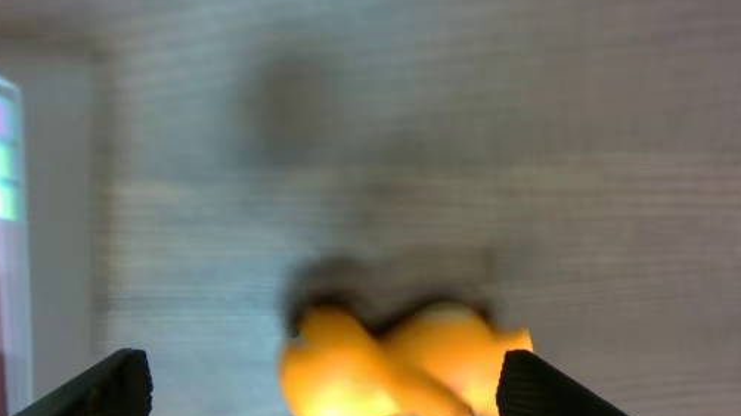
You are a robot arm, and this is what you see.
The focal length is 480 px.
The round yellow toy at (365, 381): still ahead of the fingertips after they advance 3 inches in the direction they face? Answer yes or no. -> Yes.
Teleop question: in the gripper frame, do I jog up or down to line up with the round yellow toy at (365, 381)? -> Down.
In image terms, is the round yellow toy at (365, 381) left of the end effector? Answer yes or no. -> No.
